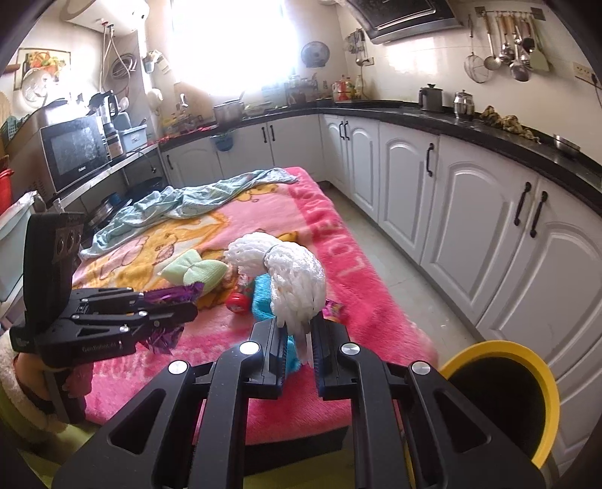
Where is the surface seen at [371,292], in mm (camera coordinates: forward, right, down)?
(307, 100, 62)

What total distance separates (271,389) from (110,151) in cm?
132.2

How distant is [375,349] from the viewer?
0.784ft

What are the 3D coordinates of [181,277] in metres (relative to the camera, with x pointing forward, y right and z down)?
(0.351, -0.198, 0.051)

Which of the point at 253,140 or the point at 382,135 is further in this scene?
the point at 253,140

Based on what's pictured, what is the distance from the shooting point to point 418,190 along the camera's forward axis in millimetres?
834

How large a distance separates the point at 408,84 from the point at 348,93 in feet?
1.989

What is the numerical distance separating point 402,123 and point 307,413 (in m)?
0.965

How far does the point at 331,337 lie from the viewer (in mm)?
88

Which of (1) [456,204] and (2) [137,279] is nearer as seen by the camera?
(2) [137,279]

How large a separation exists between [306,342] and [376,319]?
0.648 feet

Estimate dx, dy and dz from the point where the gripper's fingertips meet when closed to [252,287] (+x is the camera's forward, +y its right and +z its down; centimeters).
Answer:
(19.1, -6.7, 2.1)

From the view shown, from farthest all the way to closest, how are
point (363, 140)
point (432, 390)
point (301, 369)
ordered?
1. point (363, 140)
2. point (301, 369)
3. point (432, 390)

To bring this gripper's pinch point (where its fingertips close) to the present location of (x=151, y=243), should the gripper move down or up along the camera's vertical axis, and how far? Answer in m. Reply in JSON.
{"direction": "up", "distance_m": 0.047}

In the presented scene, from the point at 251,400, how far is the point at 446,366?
25.3 cm

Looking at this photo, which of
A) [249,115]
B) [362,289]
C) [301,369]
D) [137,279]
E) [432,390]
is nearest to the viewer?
[432,390]

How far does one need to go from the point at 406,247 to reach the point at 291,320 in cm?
108.9

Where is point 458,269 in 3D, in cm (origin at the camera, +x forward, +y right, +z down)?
(70.6, 59.0, 8.1)

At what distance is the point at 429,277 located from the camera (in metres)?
0.961

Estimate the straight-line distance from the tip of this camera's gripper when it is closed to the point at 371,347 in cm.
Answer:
16.1

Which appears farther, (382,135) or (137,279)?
(382,135)

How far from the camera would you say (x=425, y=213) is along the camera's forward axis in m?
0.831

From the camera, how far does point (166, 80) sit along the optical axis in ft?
4.873

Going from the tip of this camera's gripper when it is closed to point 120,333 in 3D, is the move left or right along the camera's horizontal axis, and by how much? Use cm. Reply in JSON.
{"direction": "left", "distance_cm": 11.7}

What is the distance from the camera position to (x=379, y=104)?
1.162 metres

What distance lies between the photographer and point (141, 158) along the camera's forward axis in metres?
1.414

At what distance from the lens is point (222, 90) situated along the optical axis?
1.694 m
